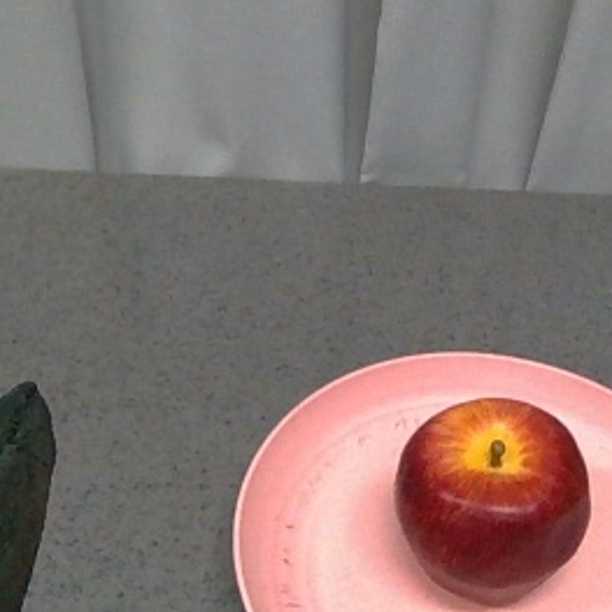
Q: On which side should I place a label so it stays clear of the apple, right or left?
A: left
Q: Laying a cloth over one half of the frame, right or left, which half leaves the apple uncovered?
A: left
